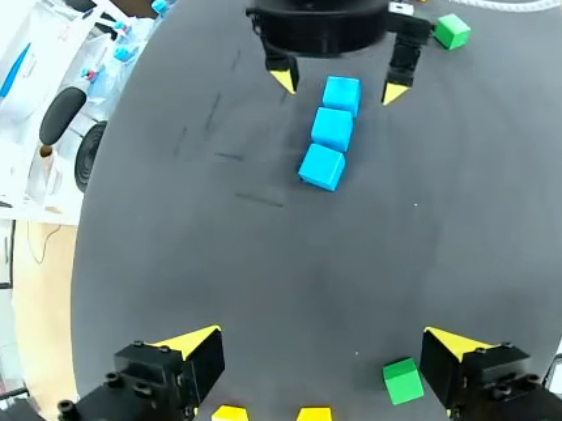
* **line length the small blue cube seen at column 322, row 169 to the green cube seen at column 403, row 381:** 0.198 m
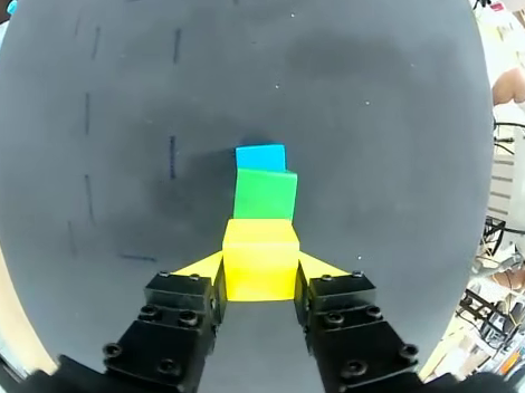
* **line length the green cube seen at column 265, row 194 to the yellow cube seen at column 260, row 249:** 0.031 m
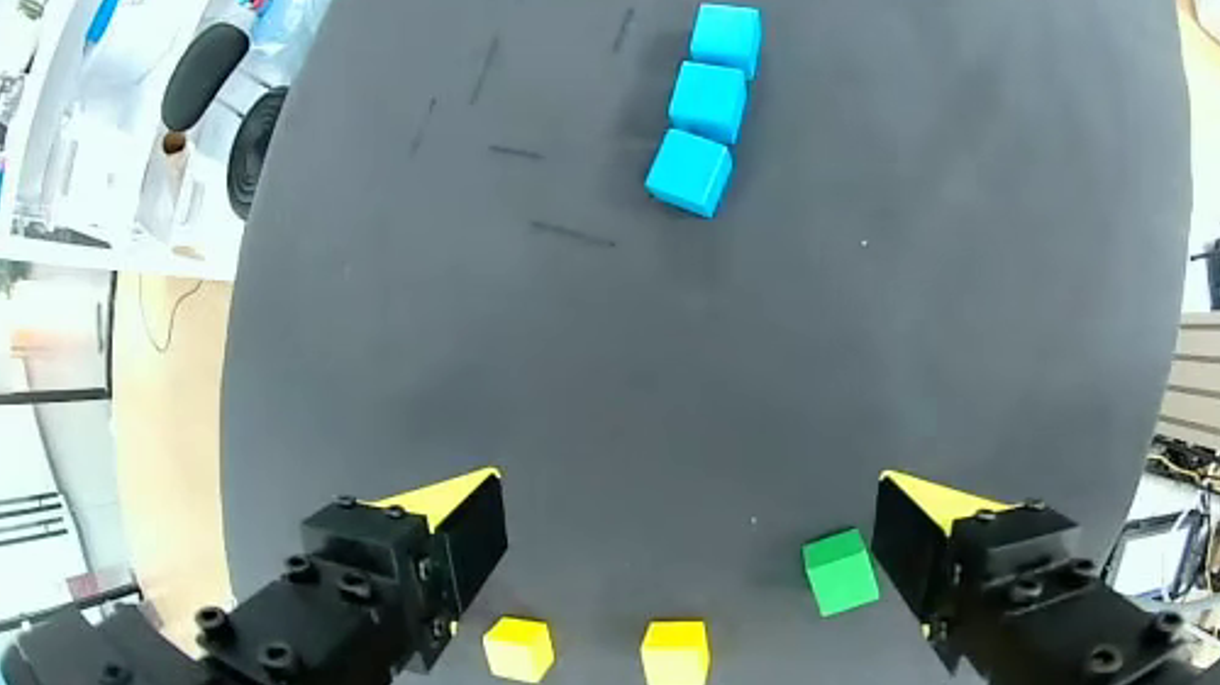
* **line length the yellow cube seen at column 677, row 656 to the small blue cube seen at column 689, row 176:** 0.239 m
